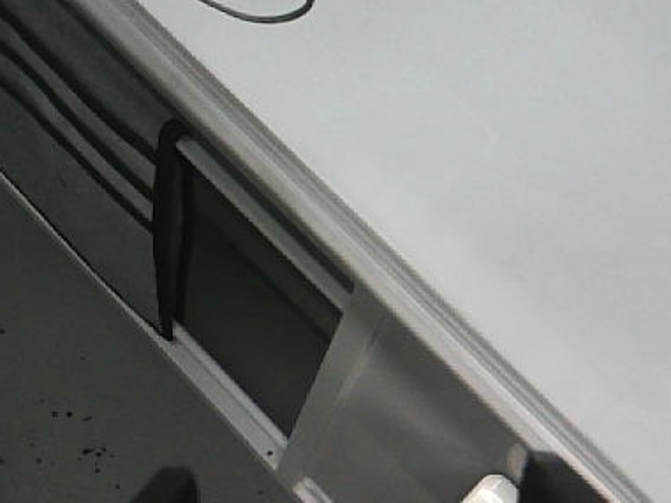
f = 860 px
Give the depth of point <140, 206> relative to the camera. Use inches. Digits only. 22
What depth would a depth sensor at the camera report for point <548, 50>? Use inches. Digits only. 11
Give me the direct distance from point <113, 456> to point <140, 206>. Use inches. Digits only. 24
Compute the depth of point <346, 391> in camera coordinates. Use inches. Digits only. 20
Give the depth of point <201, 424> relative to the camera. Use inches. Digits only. 44
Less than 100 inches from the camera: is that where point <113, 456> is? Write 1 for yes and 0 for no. 1
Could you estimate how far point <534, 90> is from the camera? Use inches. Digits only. 11
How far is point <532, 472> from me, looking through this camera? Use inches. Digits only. 4
